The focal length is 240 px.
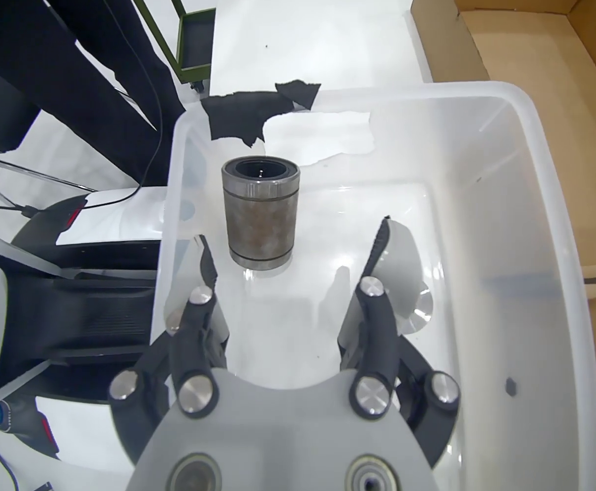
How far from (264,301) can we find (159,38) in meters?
0.965

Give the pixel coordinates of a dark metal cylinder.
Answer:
[260,211]

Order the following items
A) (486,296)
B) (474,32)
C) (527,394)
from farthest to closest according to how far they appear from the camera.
(474,32)
(486,296)
(527,394)

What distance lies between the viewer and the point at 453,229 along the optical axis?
0.189 m

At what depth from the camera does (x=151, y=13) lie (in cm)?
99.7

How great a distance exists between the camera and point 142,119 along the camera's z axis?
601mm

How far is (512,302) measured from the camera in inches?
5.08

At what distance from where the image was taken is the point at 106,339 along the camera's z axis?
0.497 metres

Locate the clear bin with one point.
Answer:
[523,219]

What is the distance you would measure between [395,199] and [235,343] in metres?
0.184

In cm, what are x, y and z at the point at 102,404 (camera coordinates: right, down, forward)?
(-36.3, 29.6, 41.4)

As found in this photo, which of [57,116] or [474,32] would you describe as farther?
[57,116]

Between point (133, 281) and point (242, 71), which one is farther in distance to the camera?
point (133, 281)

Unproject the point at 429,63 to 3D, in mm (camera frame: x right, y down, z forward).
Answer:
(135, -187, 222)

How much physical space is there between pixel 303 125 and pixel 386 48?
13.3cm

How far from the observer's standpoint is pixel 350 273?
0.198 metres

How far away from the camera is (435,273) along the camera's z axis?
19.0 cm

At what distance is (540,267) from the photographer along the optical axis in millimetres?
108

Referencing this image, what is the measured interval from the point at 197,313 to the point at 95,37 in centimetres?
68.1
